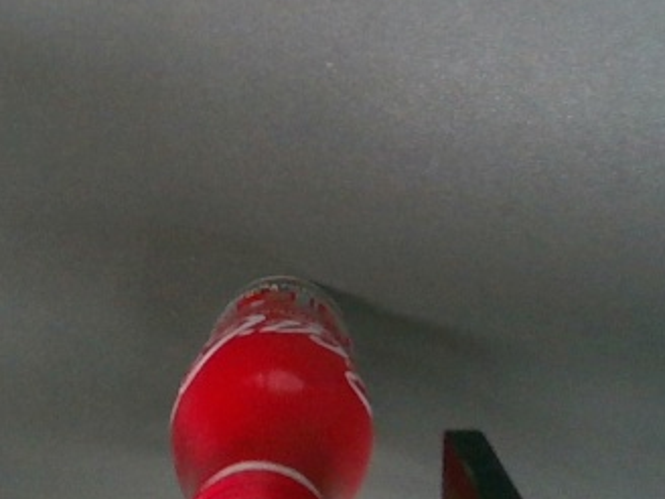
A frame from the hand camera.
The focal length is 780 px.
the upright coke bottle at pixel (270, 424) range from camera: 0.161 m
the spot at (86, 65) range from camera: 0.292 m
the spot at (534, 100) range from camera: 0.303 m
the spot at (33, 439) range from camera: 0.305 m
the spot at (270, 86) range from camera: 0.297 m
the spot at (195, 41) range from camera: 0.294 m
distance camera to the spot at (613, 122): 0.305 m
